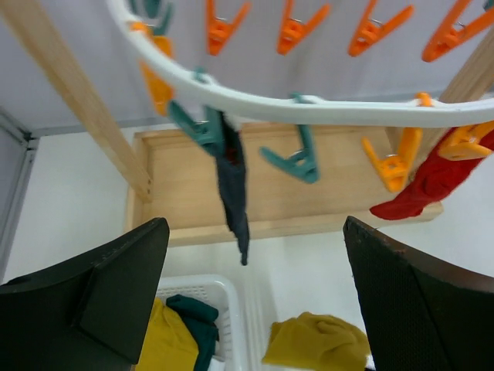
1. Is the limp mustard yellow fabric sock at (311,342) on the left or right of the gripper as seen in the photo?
right
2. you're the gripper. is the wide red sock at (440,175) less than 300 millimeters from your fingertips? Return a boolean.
true
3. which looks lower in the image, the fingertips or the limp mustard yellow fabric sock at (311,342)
the limp mustard yellow fabric sock at (311,342)
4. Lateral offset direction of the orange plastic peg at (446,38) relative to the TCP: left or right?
right
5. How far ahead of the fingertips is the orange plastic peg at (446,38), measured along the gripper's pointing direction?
about 16.0 centimeters
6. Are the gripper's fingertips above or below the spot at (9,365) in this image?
above
